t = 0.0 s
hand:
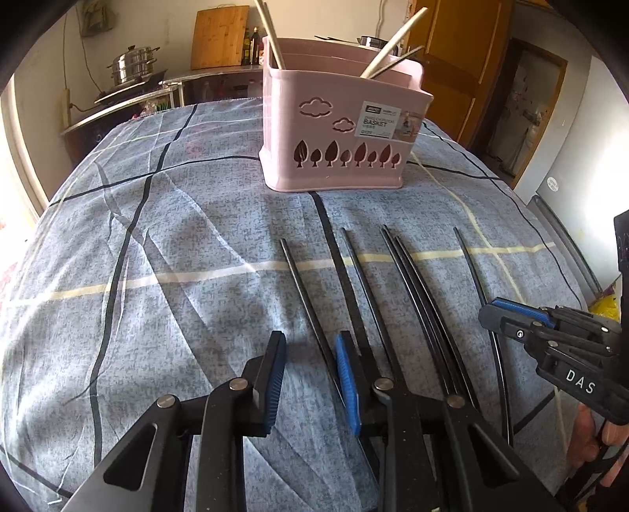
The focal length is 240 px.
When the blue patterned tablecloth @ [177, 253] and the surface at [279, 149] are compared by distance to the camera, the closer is the blue patterned tablecloth @ [177, 253].
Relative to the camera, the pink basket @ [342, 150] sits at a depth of 8 in.
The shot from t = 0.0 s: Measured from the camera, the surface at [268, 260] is 6 in away.
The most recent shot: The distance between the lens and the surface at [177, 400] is 3 in.
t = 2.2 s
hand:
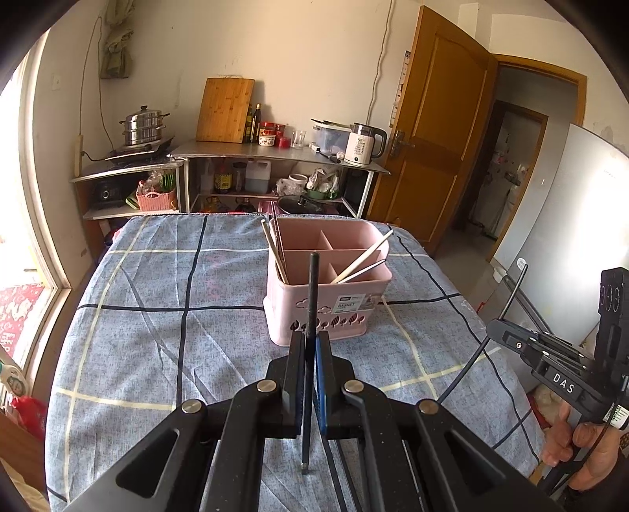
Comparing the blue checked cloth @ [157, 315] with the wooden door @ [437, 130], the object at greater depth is the wooden door.
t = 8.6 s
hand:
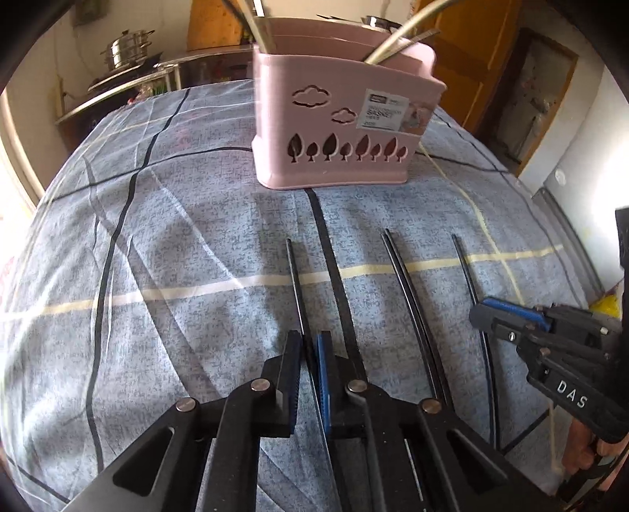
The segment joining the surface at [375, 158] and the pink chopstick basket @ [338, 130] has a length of 2 in.
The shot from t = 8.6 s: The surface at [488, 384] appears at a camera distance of 5 in.
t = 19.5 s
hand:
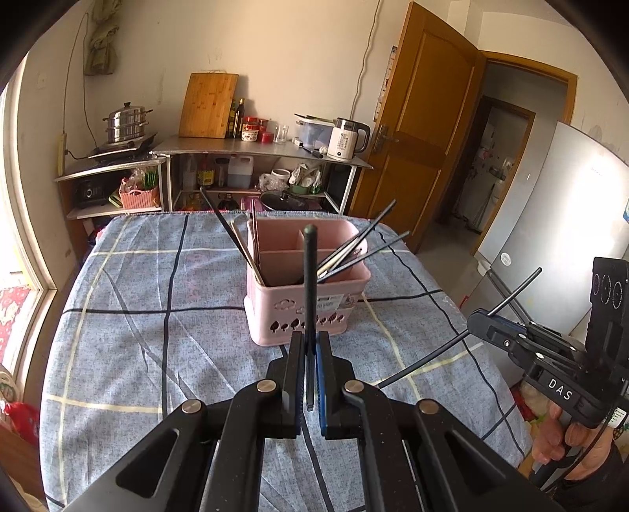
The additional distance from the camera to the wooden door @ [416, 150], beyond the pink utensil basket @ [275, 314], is 43 in.
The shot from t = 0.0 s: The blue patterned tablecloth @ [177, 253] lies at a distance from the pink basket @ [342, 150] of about 6 in.
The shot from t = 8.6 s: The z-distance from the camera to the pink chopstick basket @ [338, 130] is 6 in.
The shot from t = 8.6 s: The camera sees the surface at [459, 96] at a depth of 41 in.
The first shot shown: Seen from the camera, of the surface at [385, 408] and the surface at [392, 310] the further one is the surface at [392, 310].
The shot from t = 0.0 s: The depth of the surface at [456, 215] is 9 in.
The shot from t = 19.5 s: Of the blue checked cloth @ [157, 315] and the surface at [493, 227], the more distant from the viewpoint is the surface at [493, 227].
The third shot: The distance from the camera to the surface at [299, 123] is 6 in.
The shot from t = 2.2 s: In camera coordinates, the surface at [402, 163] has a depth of 53 in.
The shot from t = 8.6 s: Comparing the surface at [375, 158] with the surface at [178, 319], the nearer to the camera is the surface at [178, 319].
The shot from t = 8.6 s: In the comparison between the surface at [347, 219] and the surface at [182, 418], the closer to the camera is the surface at [182, 418].
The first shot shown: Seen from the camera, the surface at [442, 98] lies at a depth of 42 in.
